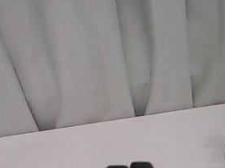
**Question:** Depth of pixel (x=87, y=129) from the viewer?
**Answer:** Roughly 26.7 in.

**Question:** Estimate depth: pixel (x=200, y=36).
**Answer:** 25.4 in, roughly.

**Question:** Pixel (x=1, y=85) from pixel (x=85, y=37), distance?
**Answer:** Just about 6.0 in.

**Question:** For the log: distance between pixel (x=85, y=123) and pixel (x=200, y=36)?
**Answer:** Roughly 9.6 in in a straight line.

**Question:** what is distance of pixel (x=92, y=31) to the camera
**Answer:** 24.7 in, roughly.

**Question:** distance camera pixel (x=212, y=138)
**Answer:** Somewhere near 23.3 in.

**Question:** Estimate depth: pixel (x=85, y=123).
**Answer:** 27.2 in or so.

